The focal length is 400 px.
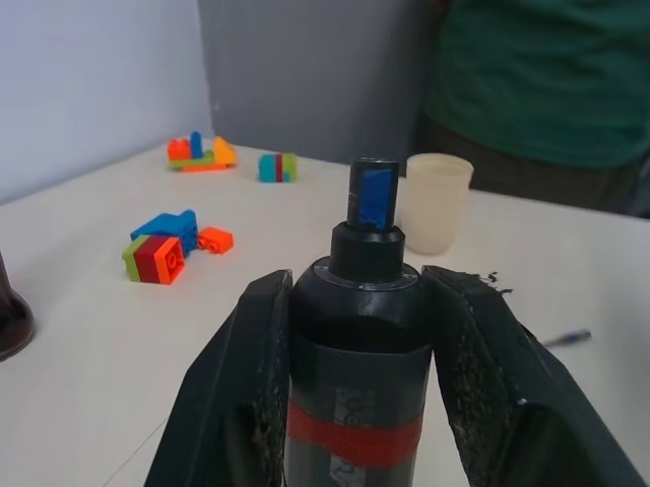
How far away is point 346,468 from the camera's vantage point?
0.297 feet

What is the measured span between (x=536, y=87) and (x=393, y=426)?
0.598 m

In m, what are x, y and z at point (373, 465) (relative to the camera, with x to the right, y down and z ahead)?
(0.011, 0.050, 0.090)

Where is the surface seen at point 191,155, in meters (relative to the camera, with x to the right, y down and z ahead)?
(-0.208, -0.140, 0.624)

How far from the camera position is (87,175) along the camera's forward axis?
612 mm

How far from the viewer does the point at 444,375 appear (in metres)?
0.084

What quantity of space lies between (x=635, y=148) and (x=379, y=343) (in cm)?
66.3

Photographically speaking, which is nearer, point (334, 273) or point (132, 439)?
point (334, 273)

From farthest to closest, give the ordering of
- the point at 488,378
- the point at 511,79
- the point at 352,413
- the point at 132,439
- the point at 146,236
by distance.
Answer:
the point at 511,79 → the point at 146,236 → the point at 132,439 → the point at 352,413 → the point at 488,378

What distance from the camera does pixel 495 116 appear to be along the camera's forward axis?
23.24 inches

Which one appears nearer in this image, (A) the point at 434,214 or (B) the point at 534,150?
(A) the point at 434,214

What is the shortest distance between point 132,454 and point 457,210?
0.332 m

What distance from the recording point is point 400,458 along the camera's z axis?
9.2cm

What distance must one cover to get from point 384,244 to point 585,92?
1.970ft

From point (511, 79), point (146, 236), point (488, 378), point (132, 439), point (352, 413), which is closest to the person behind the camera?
point (488, 378)

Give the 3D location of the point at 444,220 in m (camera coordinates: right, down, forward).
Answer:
(0.117, -0.025, 0.394)

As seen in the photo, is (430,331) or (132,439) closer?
(430,331)

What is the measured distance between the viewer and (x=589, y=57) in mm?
513

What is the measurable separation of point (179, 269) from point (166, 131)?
47.6 centimetres

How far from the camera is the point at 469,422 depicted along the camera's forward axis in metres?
0.071

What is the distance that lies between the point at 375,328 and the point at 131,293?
0.332 meters

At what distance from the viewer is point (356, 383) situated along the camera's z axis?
83 mm

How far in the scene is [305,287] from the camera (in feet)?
0.301
